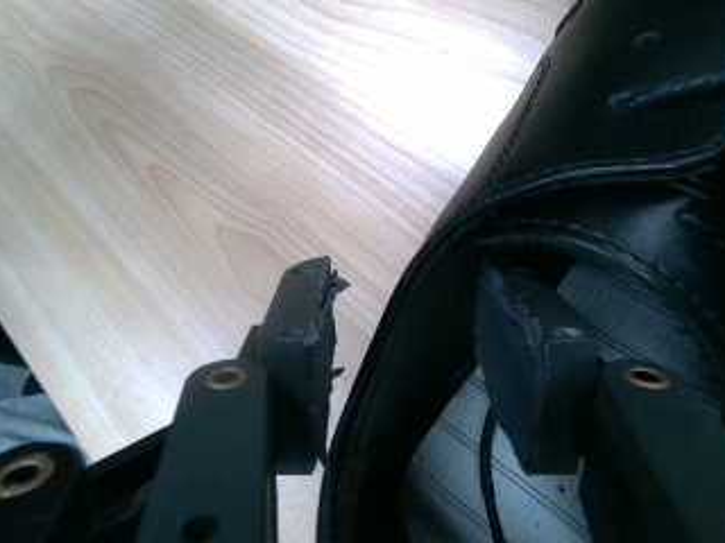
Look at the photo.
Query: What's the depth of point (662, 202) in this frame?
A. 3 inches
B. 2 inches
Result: A
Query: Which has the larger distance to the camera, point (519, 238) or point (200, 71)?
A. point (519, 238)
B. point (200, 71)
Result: B
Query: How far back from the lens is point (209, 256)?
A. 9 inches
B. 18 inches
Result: A
